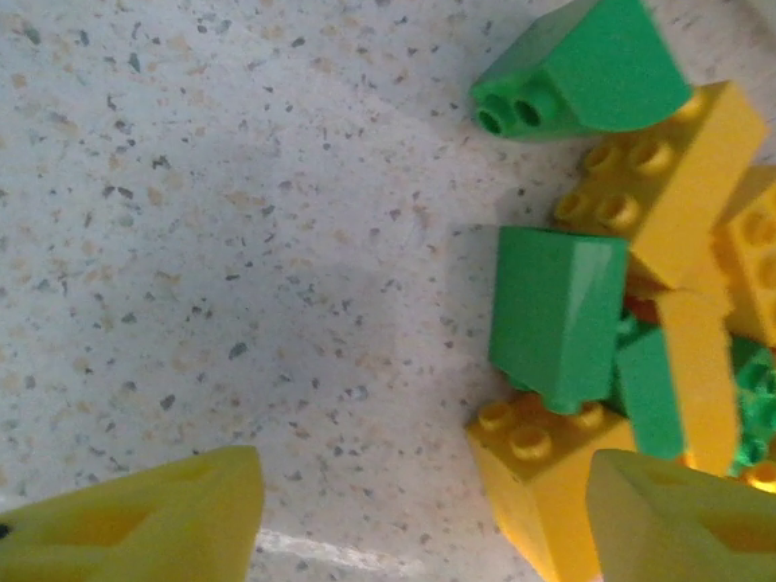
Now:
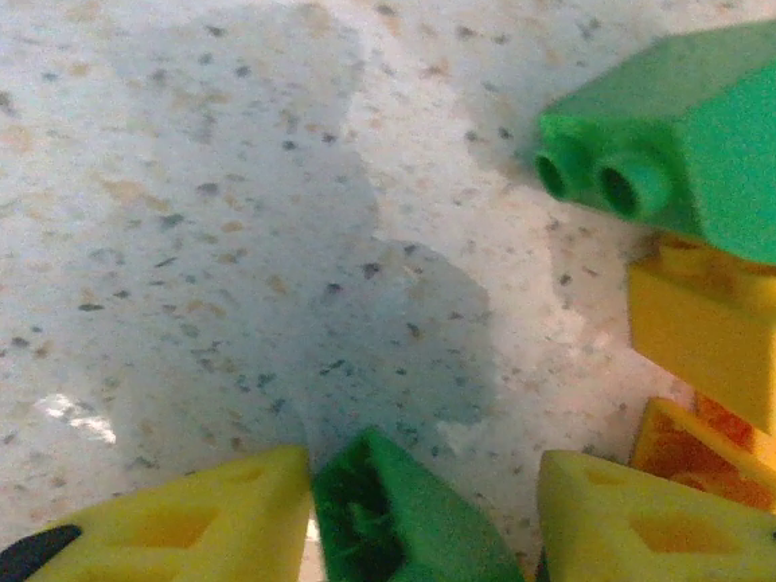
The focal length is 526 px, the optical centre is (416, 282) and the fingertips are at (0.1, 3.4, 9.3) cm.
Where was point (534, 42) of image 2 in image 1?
[456, 46]
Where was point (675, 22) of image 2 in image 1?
[539, 9]
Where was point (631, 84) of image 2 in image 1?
[519, 53]
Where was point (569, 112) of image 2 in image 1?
[489, 80]
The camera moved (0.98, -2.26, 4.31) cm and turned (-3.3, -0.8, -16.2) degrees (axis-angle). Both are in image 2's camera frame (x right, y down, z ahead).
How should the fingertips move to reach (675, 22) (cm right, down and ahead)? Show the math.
In image 1: (539, 9)
Lens distortion: small
Without the rotation = (539, 9) rotated by (3.3, 0.8, 16.2) degrees = (629, 17)
Parallax in x = 629 - 675 = -46 px
Pixels from centre = 629 - 416 = 213 px
Depth = (focal length * move right - pixels from centre * move ahead) / parallax = (526 * 0.98 - 213 * 4.31) / (-46) = (515.48 - 918.03) / (-46) = -402.55 / (-46) = 8.8 cm
Right of the camera = (x - centre x) * depth / focal length = (675 - 416) * 8.8 / 526 = 4.3 cm
Down from the camera = (y - centre y) * depth / focal length = (22 - 282) * 8.8 / 526 = -4.3 cm
Offset = (right, down, depth) - fingertips = (4.3, -4.3, 8.8) - (0.1, 3.4, 9.3) = (4.2, -7.7, -0.5) cm
Between the fingers? no
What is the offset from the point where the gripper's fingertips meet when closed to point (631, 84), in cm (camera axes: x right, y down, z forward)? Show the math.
In image 1: (519, 53)
Lens distortion: small
Without the rotation = (519, 53) rotated by (3.3, 0.8, 16.2) degrees = (595, 56)
Parallax in x = 595 - 631 = -36 px
Pixels from centre = 595 - 416 = 179 px
Depth = (focal length * move right - pixels from centre * move ahead) / parallax = (526 * 0.98 - 179 * 4.31) / (-36) = (515.48 - 771.49) / (-36) = -256.01 / (-36) = 7.1 cm
Right of the camera = (x - centre x) * depth / focal length = (631 - 416) * 7.1 / 526 = 2.9 cm
Down from the camera = (y - centre y) * depth / focal length = (84 - 282) * 7.1 / 526 = -2.7 cm
Offset = (right, down, depth) - fingertips = (2.9, -2.7, 7.1) - (0.1, 3.4, 9.3) = (2.8, -6.1, -2.2) cm
Between the fingers? no
